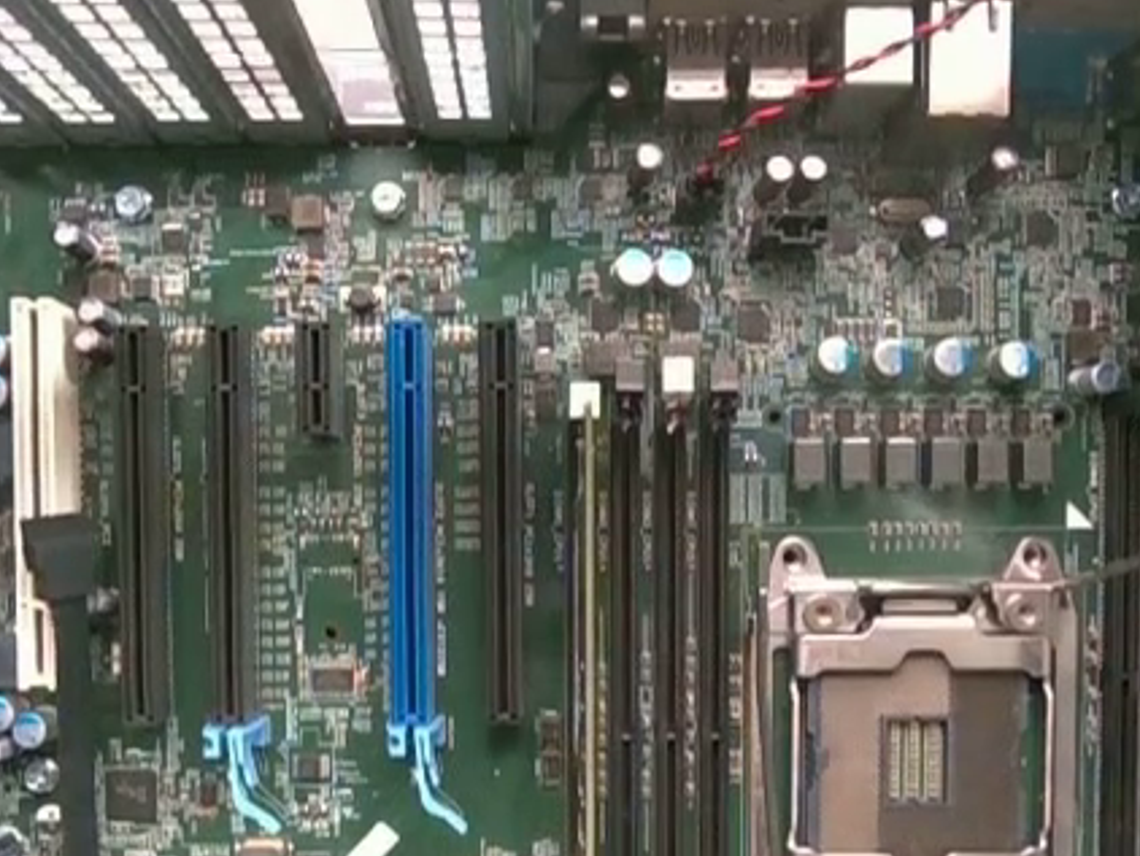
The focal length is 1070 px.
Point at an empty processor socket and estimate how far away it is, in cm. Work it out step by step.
Location: (922, 757)
Edges: (752, 756), (1076, 756)
Size in the image = 1076 - 752 = 324 px
Real size ≈ 7.6 cm
Distance from the camera = focal length × real size / size in the image = 1070 × 7.6 / 324 = 25.1 cm
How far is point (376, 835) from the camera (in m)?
0.247
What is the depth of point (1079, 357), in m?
0.244
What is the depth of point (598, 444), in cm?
24.2
